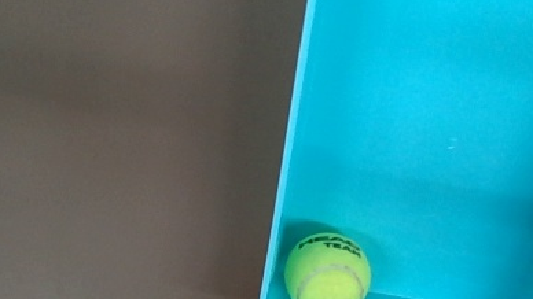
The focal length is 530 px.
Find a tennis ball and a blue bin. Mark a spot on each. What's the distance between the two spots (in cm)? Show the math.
Tennis ball: at (327, 273), depth ~ 38.0 cm
Blue bin: at (495, 115), depth ~ 36.7 cm
Difference across the image ~ 16.0 cm
Depth difference = 38.0 - 36.7 = 1.3 cm
Distance = sqrt(difference across the image**2 + depth difference**2) = sqrt(16.0**2 + 1.3**2) = 16.1 cm
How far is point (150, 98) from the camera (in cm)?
39.0
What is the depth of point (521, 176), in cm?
38.5
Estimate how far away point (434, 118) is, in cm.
37.4
